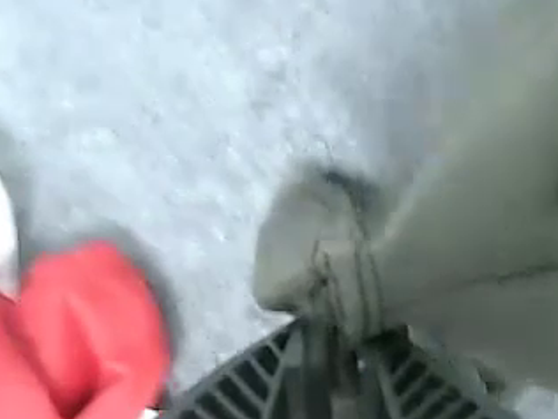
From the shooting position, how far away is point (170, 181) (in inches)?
13.66

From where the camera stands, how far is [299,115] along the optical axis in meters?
0.334

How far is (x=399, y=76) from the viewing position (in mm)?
323

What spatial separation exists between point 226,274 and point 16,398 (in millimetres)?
89

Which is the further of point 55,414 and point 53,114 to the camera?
point 53,114

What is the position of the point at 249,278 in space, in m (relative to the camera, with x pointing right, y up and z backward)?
(-0.012, -0.028, -0.329)

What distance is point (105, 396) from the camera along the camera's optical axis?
0.306 meters

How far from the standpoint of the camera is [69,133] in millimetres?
364

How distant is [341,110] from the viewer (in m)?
0.329

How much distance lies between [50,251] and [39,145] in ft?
0.156

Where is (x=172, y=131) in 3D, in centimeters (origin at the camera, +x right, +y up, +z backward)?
(-4.5, 3.3, -35.0)

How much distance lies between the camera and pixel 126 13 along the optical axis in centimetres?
36.4

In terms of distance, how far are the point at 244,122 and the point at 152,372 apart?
108mm

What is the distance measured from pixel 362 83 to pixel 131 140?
4.07 inches

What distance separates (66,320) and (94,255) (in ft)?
0.097

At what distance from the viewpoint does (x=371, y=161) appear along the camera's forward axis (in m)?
0.322

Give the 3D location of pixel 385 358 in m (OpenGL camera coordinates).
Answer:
(0.017, -0.023, -0.125)

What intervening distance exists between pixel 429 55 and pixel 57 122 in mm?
166

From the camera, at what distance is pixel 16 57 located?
37.7cm
